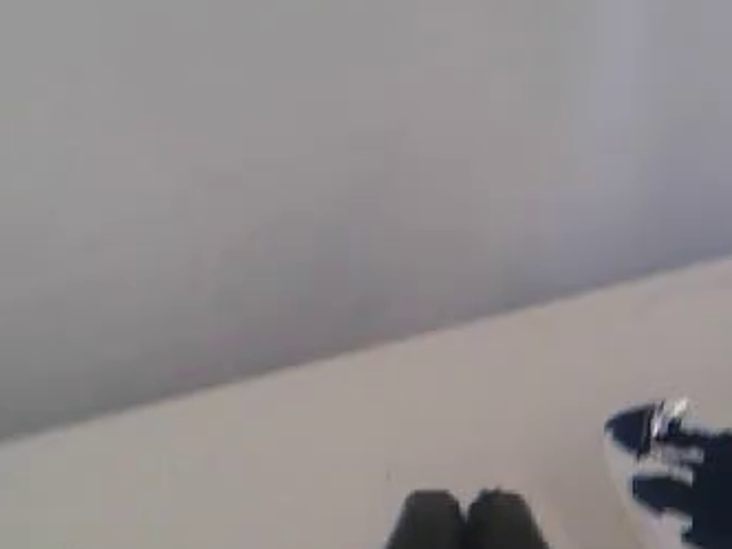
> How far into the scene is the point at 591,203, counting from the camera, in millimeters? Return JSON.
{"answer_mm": 768}
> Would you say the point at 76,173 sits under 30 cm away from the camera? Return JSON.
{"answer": false}
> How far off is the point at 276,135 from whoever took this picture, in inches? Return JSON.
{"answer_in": 26.6}
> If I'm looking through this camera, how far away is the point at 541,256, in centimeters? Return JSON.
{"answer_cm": 78.2}
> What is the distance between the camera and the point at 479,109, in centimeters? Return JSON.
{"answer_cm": 70.2}
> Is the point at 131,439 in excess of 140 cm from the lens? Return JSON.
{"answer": false}
